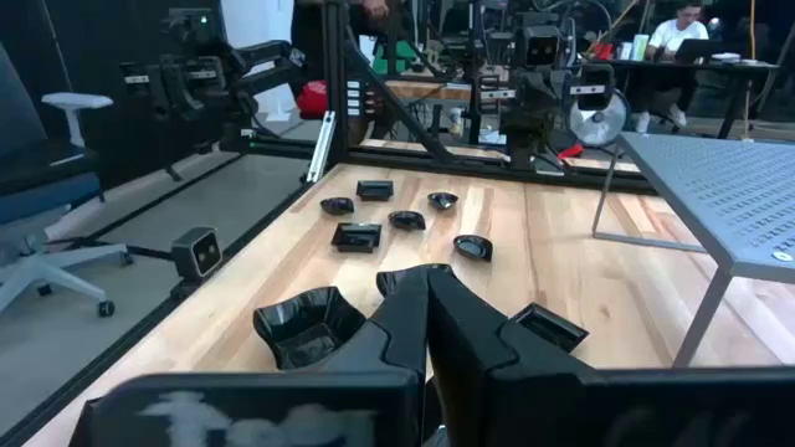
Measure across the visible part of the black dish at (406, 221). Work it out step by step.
Physical span ≈ 4.9 cm
Edges: (390, 221), (424, 221)
Span in pixels = 424 − 390 = 34 px
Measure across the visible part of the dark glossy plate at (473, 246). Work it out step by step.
Physical span ≈ 5.3 cm
Edges: (453, 243), (492, 250)
Span in pixels = √((492 − 453)² + (250 − 243)²) = 40 px
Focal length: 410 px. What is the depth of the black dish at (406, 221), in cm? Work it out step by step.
Distance from the camera = focal length × physical span / span in pixels = 410 × 4.9 / 34 = 59.1 cm
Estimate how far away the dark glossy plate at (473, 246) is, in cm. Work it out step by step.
Distance from the camera = focal length × physical span / span in pixels = 410 × 5.3 / 40 = 54.3 cm
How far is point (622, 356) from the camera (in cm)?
37.8
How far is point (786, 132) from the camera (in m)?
3.30
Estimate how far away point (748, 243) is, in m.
0.26
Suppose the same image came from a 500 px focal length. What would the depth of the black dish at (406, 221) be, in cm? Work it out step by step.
Distance from the camera = focal length × physical span / span in pixels = 500 × 4.9 / 34 = 72.1 cm
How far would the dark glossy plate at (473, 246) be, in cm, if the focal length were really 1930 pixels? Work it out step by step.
Distance from the camera = focal length × physical span / span in pixels = 1930 × 5.3 / 40 = 255.7 cm
